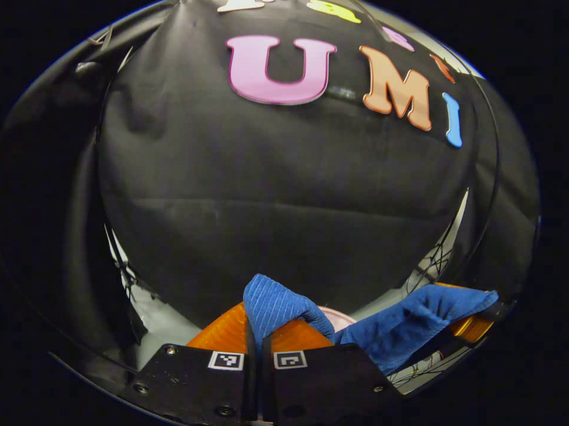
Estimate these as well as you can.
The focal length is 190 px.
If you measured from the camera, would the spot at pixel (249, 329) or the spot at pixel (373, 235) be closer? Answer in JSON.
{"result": "spot at pixel (249, 329)"}
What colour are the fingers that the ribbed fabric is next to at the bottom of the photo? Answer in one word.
Orange
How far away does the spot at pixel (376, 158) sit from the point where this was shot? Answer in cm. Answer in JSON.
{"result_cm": 48.1}
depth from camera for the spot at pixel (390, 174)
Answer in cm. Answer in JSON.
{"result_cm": 50.4}
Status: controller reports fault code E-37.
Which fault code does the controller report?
E-37
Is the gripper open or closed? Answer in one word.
Closed
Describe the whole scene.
A wide-angle camera looks past a gripper with black mounts and square printed markers towards a large black cloth backdrop. Colourful letters, including U, M and I, are on the backdrop. Blue fabric is at the gripper's tips and extends to the right.
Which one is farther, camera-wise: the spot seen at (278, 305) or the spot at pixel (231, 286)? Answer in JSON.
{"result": "spot at pixel (231, 286)"}
